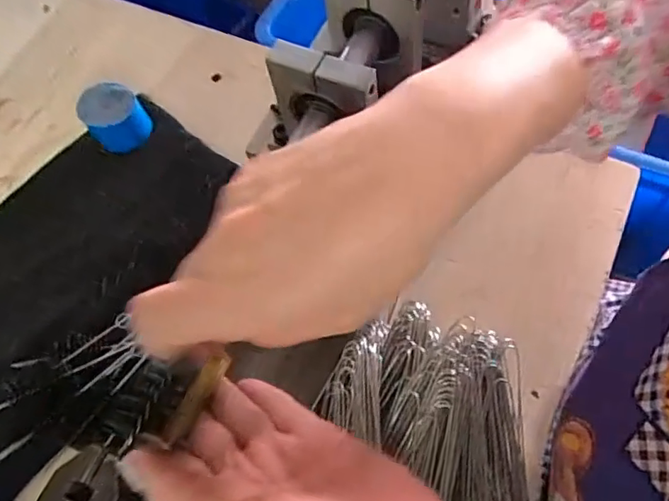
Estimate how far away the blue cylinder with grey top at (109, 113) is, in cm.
46.3
